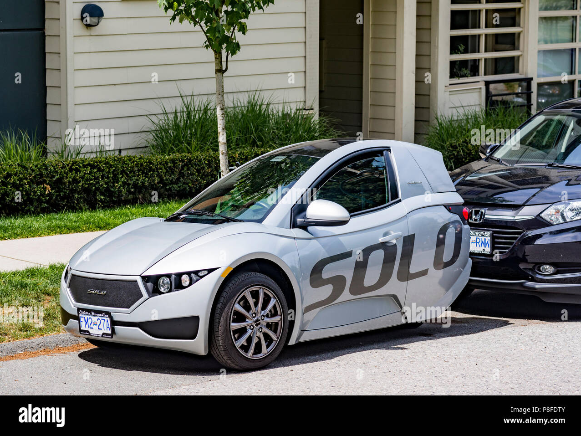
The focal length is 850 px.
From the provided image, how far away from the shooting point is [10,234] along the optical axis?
388 inches

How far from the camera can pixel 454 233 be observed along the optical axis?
7170mm

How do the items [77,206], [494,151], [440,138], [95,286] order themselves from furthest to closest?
1. [440,138]
2. [77,206]
3. [494,151]
4. [95,286]

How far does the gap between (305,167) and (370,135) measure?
10.6 meters

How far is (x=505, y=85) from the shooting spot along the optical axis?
18.2 metres

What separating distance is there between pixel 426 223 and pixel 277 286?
1.58 meters

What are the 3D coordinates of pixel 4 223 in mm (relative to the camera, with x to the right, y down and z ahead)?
(-3426, 60, 10193)

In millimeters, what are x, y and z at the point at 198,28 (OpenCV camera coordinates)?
(-1459, -3019, 13534)

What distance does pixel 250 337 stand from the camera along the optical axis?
5911 mm

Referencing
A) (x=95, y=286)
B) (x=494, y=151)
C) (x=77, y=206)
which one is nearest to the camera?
(x=95, y=286)

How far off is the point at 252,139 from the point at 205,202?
6533 mm

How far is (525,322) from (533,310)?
0.62 metres

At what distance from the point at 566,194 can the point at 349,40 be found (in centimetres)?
1025

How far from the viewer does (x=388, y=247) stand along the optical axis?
664 centimetres

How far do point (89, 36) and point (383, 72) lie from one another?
6.60m

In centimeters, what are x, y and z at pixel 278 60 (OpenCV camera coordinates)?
(-21, -274, 1481)

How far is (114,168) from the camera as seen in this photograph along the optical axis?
11.5 metres

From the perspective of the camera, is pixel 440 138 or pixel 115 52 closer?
pixel 115 52

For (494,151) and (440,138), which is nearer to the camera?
(494,151)

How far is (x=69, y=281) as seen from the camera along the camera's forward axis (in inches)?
242

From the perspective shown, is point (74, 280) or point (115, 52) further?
point (115, 52)

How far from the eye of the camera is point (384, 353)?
657 cm
